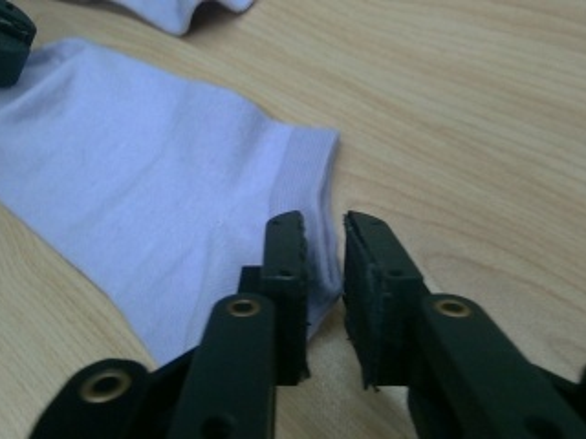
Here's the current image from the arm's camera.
Query: the depth at point x=2, y=205, in cm? Number only.
Result: 15.0
Query: Which one is closer to the lens, the ribbed cuff @ x=314, y=194 or point x=288, y=333, in this image?
Result: point x=288, y=333
Query: Say whether point x=299, y=337 is located less than 10 cm from the camera that shot this.
Result: yes
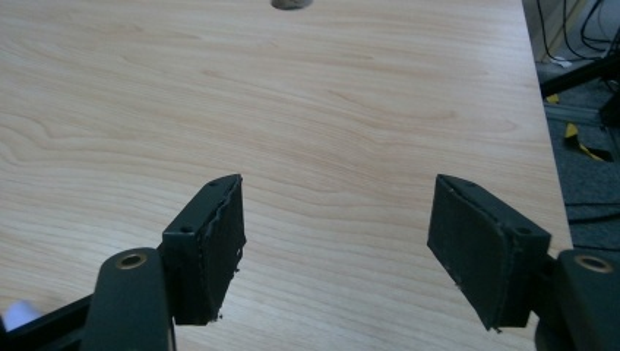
Query: the depth at the lavender scrap @ x=18, y=313, in cm? Number only.
Result: 14.1
Query: Which one is closer to the lens, point x=601, y=100 or point x=380, y=253, in this image?
Result: point x=380, y=253
Query: Say whether point x=489, y=158 is located less than 15 cm from the camera that shot this.
Result: no
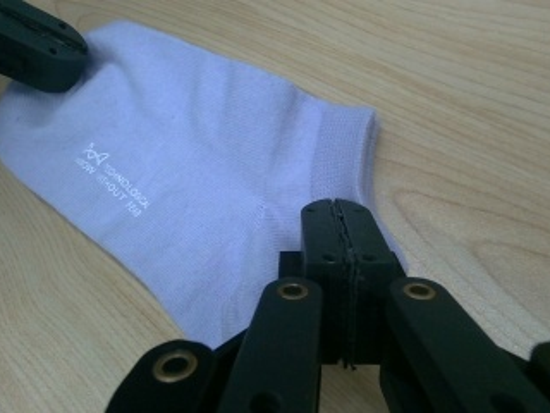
Query: the depth at point x=78, y=322, in cm? Number only.
Result: 12.9
Query: Which one is closer to the lens, point x=124, y=145 or the sock @ x=184, y=181, in this image?
Result: sock @ x=184, y=181
Query: Say whether point x=348, y=307 is located less than 20 cm from the camera that shot this.
Result: yes
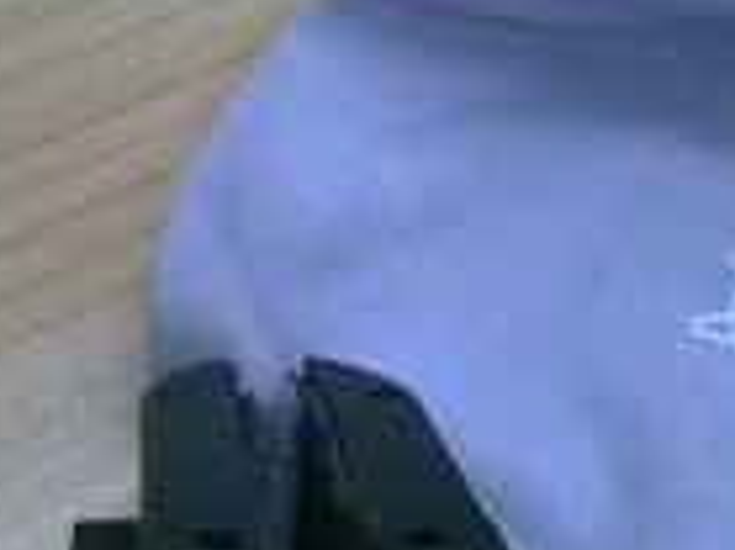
Query: the depth at point x=97, y=383, in cm? Number only.
Result: 11.7
Query: Which one is closer to the lens, point x=13, y=261 or point x=700, y=23, in this image?
Result: point x=13, y=261
Query: Say whether point x=335, y=113 is located less than 6 cm from the camera that shot this.
Result: no
